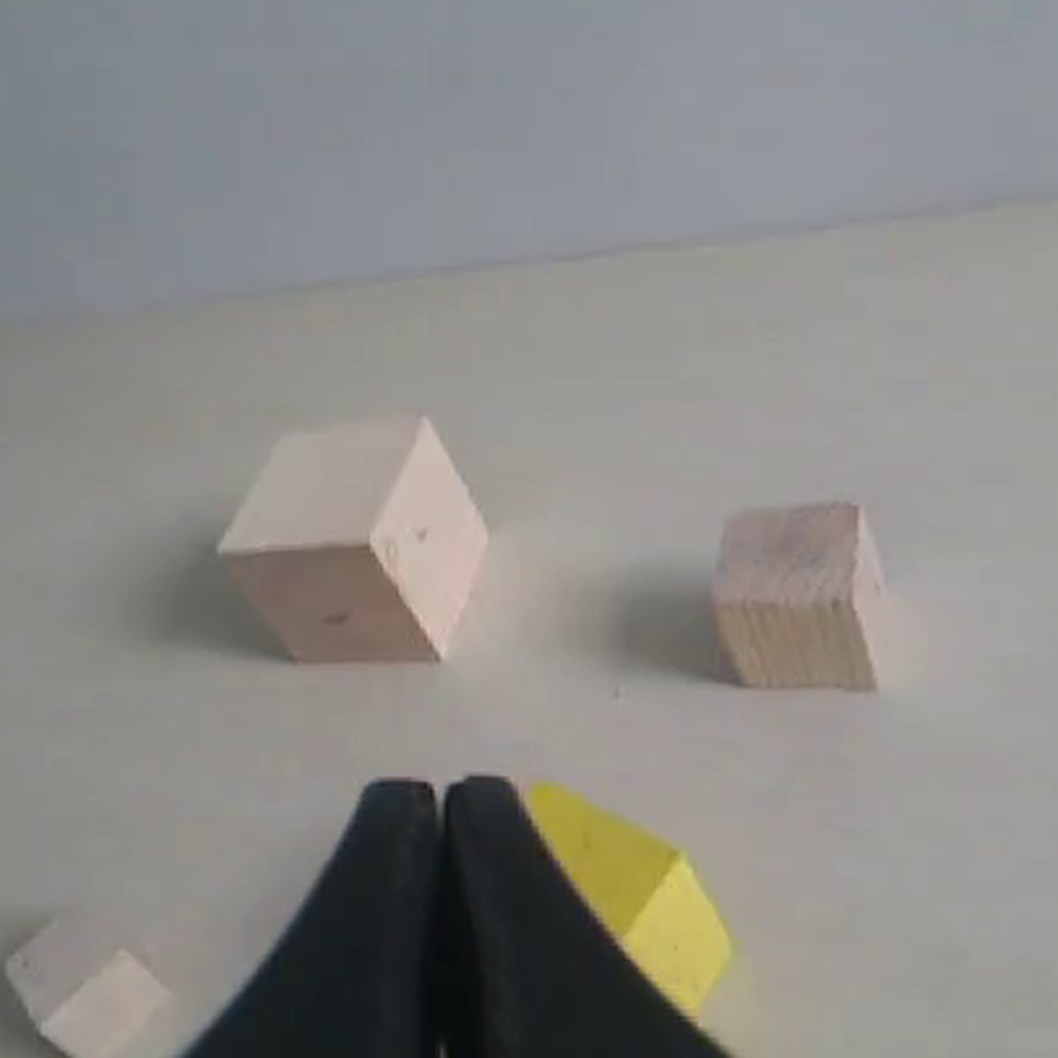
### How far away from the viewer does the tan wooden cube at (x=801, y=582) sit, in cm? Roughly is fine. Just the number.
45

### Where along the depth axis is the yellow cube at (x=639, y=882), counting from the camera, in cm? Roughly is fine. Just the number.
38

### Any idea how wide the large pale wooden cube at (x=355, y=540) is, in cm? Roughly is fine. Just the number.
12

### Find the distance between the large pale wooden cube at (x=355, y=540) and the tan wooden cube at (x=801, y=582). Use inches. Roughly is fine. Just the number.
7

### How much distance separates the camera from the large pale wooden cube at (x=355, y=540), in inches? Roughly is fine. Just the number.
20

